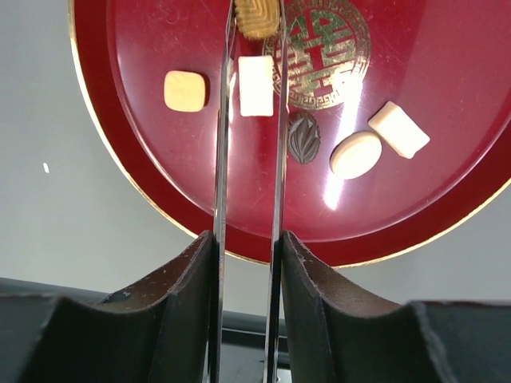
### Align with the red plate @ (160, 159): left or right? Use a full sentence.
The side of the gripper that the red plate is on is the left.

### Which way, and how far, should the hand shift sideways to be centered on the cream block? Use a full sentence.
The horizontal offset in the image from the tool tip to the cream block is 10 centimetres right.

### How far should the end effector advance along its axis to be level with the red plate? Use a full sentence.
The gripper's remaining advance to be level with the red plate is 9 centimetres.

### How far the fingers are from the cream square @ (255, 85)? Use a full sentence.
The straight-line distance between the gripper tips and the cream square @ (255, 85) is 10 centimetres.

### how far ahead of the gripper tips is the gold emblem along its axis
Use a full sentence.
Projected onto the approach axis, the distance from the fingertips to the gold emblem comes to 12 centimetres.

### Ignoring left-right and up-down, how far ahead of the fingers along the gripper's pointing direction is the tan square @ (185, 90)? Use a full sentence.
The fingertips would draw even with the tan square @ (185, 90) after a forward move of 11 centimetres.

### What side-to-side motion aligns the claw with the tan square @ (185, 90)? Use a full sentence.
The lateral offset of the tan square @ (185, 90) from the gripper fingertips is 4 centimetres left.

